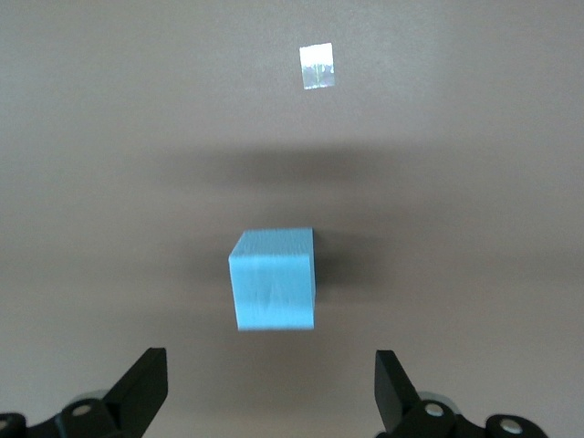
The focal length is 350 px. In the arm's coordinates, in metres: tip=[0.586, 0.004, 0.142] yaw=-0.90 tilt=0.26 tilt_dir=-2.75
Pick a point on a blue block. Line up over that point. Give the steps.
Blue block: pixel (272, 279)
Spot straight below the gripper: (290, 262)
Error right in the image ≈ -0.013 m
Error up in the image ≈ -0.014 m
Image right, in the arm's axes = (cos(yaw), sin(yaw)) = (cos(-0.90), sin(-0.90)) = (0.622, -0.783)
Image up, in the arm's axes = (-sin(yaw), cos(yaw)) = (0.783, 0.622)
Move = error right × image right + error up × image up = -0.013 × (0.622, -0.783) + (-0.014) × (0.783, 0.622) = (-0.019, 0.001) m
Target = tip + move = (0.586, 0.004) + (-0.019, 0.001) = (0.567, 0.005) m
Length of the move = √((-0.019)² + 0.001²) = 0.019 m
Lined up already (within 0.02 m)? 0.019 < 0.02, so yes
